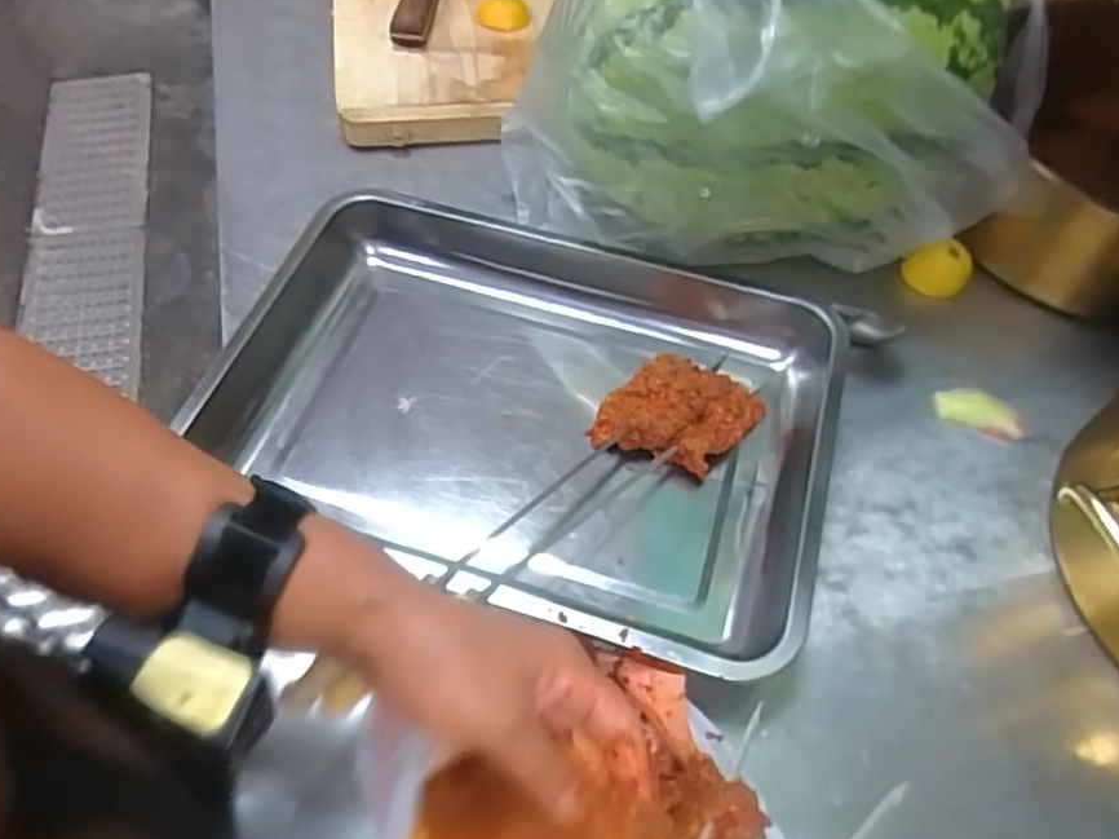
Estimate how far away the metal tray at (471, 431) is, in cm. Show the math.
Edge pixels: (200, 382), (816, 588)
Actual span ~ 43.9 cm
Span in the image = sqrt((816 - 200)**2 + (588 - 382)**2) = 650 px
Focal length ~ 800 px
Depth = focal length * actual span / span in the image = 800 * 43.9 / 650 = 54.0 cm
